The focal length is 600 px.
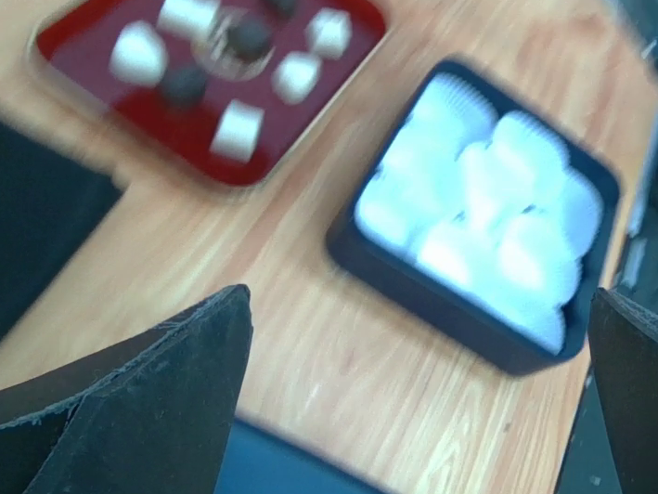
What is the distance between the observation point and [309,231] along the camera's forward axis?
0.421 meters

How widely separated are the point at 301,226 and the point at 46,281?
0.153 meters

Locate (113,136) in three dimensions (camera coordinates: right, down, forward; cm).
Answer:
(-13.4, -7.0, 40.2)

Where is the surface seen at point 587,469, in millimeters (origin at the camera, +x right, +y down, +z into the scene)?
(187, 161, 415)

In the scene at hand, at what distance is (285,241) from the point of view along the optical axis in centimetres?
41.2

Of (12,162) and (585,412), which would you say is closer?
(12,162)

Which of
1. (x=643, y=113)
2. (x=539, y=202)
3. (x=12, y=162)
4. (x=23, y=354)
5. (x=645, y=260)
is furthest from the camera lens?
(x=643, y=113)

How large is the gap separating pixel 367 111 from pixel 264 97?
82mm

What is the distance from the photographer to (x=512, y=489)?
0.393 meters

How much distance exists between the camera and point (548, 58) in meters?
0.578

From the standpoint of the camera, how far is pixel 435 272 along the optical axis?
1.335 feet

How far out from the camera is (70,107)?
0.401m

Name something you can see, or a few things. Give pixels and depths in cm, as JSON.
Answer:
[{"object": "red tray", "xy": [57, 37], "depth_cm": 40.5}]

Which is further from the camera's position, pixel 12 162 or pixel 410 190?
pixel 410 190

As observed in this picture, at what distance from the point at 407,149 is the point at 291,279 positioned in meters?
0.126

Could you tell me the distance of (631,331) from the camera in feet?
0.365

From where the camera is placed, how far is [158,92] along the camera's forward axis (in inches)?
16.49

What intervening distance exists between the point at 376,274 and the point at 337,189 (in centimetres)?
7.9
